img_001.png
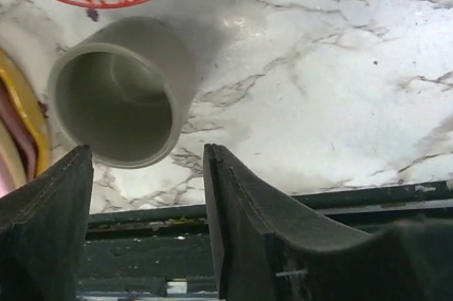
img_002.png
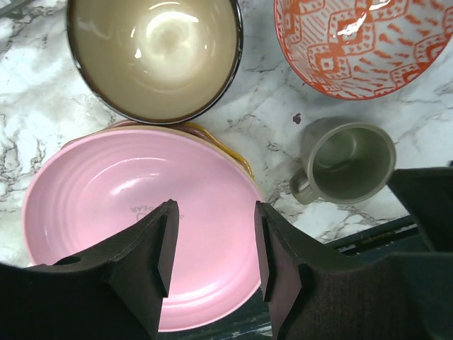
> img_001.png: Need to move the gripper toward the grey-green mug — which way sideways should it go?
left
